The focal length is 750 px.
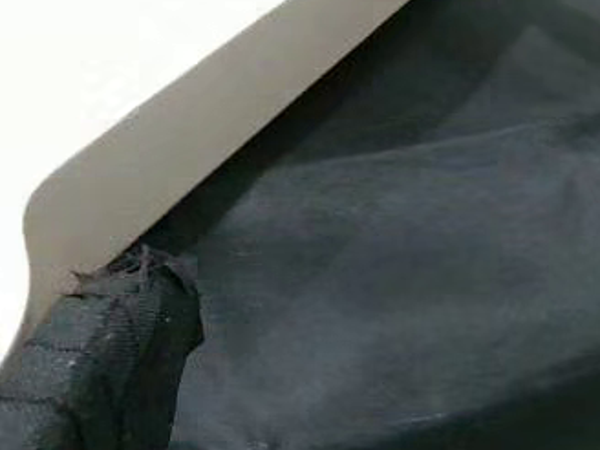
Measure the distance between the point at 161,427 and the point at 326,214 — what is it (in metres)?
0.090

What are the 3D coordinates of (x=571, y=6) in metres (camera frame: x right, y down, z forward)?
(0.092, -0.074, 0.242)

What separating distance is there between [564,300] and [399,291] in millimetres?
38

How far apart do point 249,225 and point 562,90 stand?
10.5 cm

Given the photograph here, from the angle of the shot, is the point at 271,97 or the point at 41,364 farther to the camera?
the point at 271,97

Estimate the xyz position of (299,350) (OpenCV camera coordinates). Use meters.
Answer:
(0.000, 0.025, 0.152)

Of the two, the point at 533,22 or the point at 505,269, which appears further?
the point at 533,22

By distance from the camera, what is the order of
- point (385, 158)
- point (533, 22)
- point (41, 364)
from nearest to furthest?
1. point (41, 364)
2. point (385, 158)
3. point (533, 22)

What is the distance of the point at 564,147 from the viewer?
19.4cm

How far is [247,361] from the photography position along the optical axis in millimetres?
149

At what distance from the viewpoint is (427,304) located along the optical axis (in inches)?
6.38

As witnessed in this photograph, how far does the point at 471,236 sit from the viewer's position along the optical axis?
0.573 feet

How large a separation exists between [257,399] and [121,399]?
2.67 inches

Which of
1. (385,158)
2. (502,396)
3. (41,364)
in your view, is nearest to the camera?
(41,364)

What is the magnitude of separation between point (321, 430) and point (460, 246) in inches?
2.28

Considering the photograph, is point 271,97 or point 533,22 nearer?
point 271,97

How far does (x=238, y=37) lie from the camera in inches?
6.31

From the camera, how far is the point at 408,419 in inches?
5.59

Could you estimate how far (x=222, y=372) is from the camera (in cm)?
14.7

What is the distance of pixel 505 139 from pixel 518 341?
0.062 m

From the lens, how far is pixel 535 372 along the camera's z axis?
15.1 cm

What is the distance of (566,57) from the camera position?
0.221 metres

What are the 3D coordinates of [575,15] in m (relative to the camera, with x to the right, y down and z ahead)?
(0.092, -0.070, 0.238)
